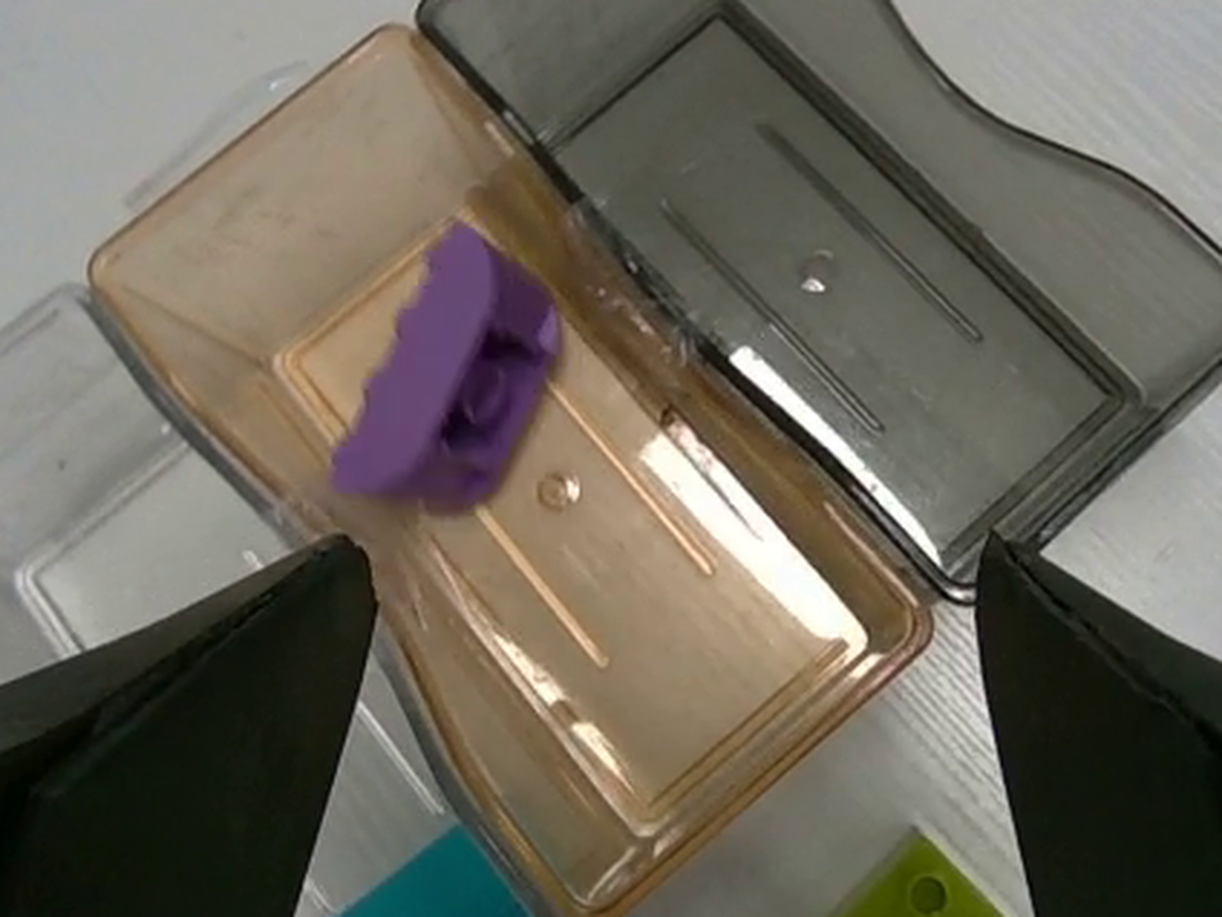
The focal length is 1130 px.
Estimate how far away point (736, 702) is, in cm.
25.5
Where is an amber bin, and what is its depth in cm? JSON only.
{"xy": [638, 632], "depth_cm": 25.9}
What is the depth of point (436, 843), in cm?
22.0
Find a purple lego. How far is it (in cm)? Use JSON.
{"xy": [451, 396], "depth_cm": 24.0}
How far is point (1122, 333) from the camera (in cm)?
24.9
